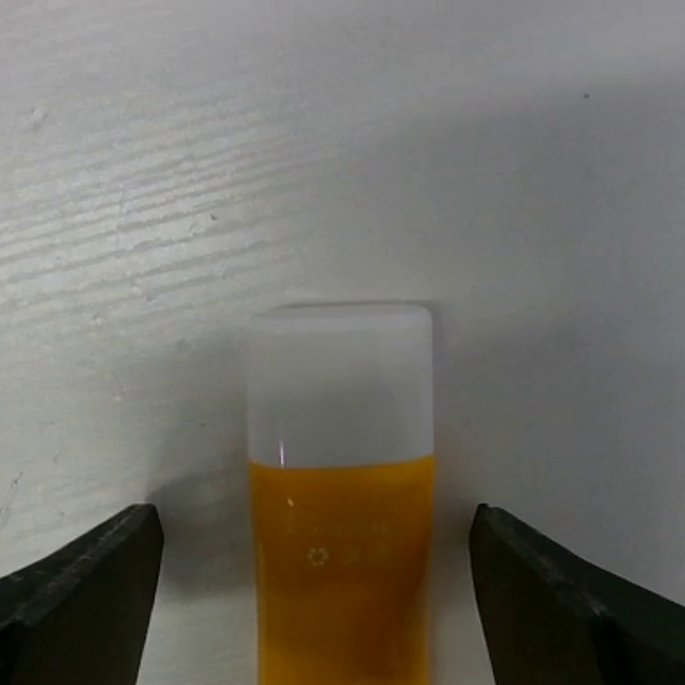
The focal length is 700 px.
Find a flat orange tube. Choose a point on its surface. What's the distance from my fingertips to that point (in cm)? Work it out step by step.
Where the fingertips would meet: at (312, 522), depth: about 14.9 cm
Flat orange tube: at (344, 641), depth: about 14.0 cm
Ahead = object depth - fingertip depth = 14.0 - 14.9 = -0.9 cm
Right of the fingertips: about 0.6 cm
Down from the fingertips: about 2.3 cm
Total distance = sqrt(ahead^2 + right^2 + down^2) = sqrt((-0.9)^2 + 0.6^2 + 2.3^2) = 2.5 cm
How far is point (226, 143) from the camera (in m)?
0.13
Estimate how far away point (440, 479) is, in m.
0.15
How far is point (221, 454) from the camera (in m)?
0.15
